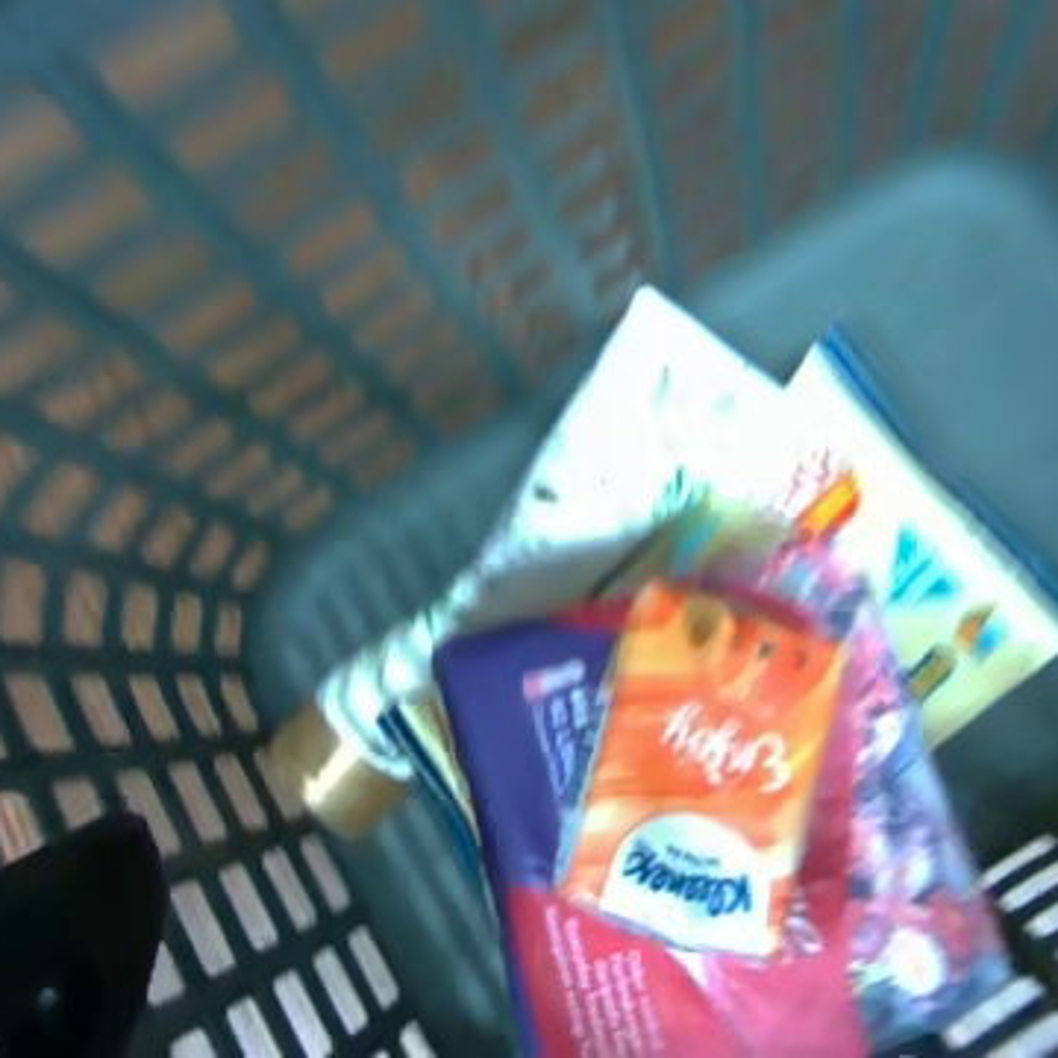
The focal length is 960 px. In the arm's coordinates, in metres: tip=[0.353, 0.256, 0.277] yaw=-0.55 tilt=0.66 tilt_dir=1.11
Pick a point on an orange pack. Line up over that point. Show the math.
Orange pack: pixel (712, 747)
Going straight down, the gripper lands at: (678, 789)
Error right in the image ≈ 0.008 m
Error up in the image ≈ 0.010 m
Image right, in the arm's axes = (cos(yaw), sin(yaw)) = (cos(-0.55), sin(-0.55)) = (0.853, -0.523)
Image up, in the arm's axes = (-sin(yaw), cos(yaw)) = (0.523, 0.853)
Move = error right · image right + error up · image up = 0.008 · (0.853, -0.523) + 0.010 · (0.523, 0.853) = (0.012, 0.004) m
Target = tip + move = (0.353, 0.256) + (0.012, 0.004) = (0.365, 0.260) m
Length of the move = √(0.012² + 0.004²) = 0.013 m
Already lined up (within 0.02 m)? 0.013 < 0.02, so yes
